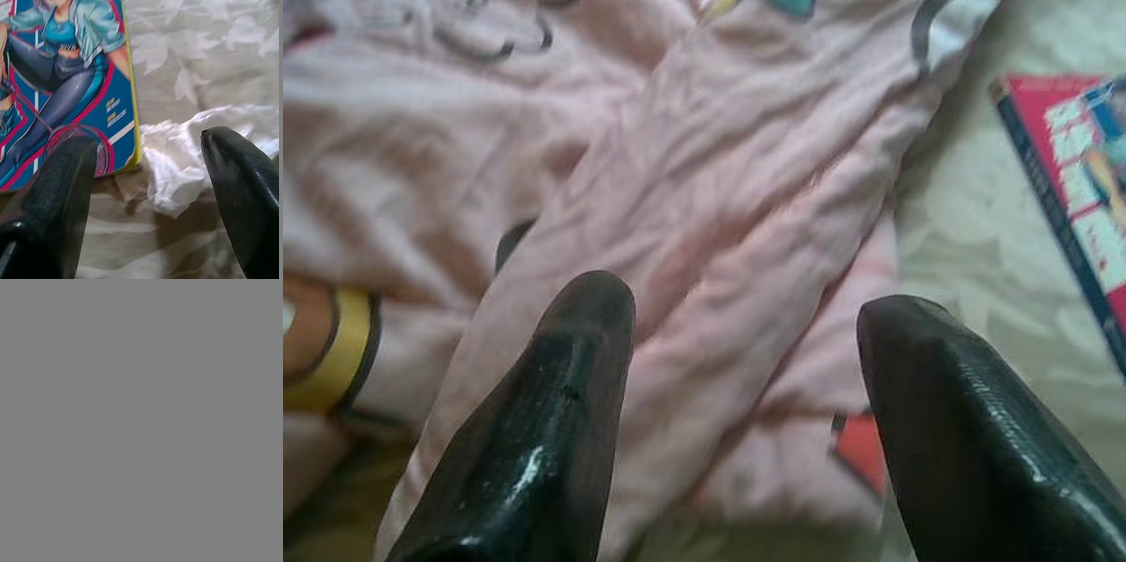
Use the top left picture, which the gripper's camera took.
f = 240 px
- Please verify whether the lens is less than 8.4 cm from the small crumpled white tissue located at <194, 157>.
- no
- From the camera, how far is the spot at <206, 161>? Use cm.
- 10.7 cm
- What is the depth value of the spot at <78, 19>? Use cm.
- 17.9 cm
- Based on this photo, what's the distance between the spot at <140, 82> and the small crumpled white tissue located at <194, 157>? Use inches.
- 2.8 in
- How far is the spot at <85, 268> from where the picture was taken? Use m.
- 0.143 m
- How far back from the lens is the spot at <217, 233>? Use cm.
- 13.2 cm
